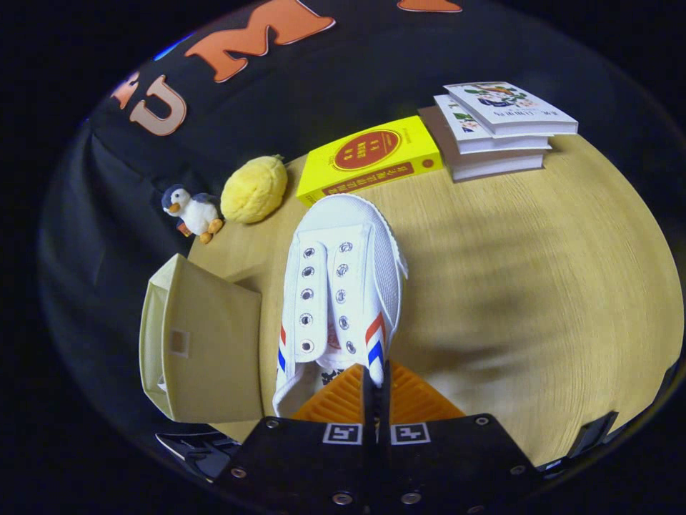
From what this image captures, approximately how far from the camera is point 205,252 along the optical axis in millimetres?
621

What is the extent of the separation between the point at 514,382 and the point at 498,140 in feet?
1.10

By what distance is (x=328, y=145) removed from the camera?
0.48 meters

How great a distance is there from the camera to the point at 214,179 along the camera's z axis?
803 millimetres

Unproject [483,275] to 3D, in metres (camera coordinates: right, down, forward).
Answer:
(0.153, 0.021, 0.223)

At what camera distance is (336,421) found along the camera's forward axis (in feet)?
0.24

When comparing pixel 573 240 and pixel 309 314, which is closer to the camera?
pixel 309 314

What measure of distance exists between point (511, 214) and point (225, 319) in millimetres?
425

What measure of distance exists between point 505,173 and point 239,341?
19.52 inches

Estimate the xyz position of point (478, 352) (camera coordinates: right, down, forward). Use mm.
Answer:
(131, 108, 185)

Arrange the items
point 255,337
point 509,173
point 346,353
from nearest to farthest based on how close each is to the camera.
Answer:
1. point 346,353
2. point 509,173
3. point 255,337

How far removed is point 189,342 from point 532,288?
412mm

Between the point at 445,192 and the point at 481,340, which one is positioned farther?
the point at 445,192

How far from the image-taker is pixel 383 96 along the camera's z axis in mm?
445

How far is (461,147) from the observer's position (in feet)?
0.86

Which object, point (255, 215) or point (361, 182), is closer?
point (361, 182)

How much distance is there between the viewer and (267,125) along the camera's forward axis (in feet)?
1.85

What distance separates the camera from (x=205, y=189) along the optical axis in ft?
2.81

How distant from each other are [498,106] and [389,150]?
207mm

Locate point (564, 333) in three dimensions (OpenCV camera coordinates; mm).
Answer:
(215, 86, 141)

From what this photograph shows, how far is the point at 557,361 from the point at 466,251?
0.18m

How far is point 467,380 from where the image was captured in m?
0.17

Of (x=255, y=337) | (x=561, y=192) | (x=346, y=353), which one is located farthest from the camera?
(x=255, y=337)
